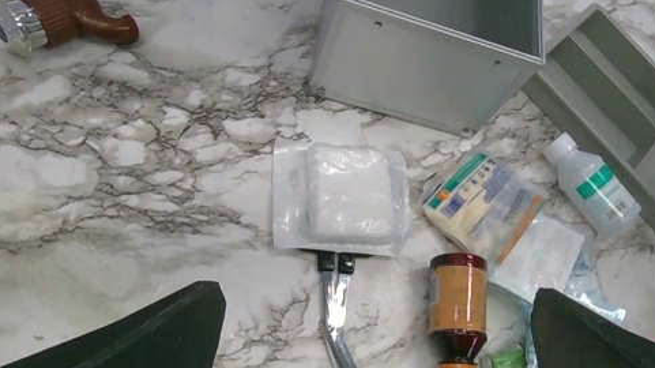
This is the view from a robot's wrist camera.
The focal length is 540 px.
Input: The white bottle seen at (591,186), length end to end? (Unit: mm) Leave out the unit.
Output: 102
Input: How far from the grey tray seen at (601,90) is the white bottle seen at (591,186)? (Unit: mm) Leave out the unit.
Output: 136
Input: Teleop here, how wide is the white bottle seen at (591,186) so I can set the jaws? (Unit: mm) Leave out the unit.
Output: 42
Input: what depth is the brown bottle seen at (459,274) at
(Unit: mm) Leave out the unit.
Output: 402
